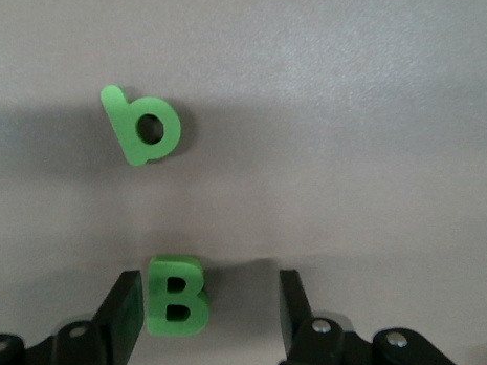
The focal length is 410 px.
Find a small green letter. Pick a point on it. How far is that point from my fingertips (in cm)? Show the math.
Where the fingertips would meet: at (210, 289), depth ~ 16.4 cm
Small green letter: at (177, 299), depth ~ 16.1 cm
Forward = object depth - fingertip depth = 16.1 - 16.4 = -0.3 cm
Right of the fingertips ~ -1.3 cm
Down from the fingertips ~ 0.3 cm
Total distance = sqrt(forward**2 + right**2 + down**2) = sqrt((-0.3)**2 + (-1.3)**2 + 0.3**2) = 1.4 cm
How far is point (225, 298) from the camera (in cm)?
16.9
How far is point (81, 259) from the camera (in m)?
0.165
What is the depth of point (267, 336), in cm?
17.1
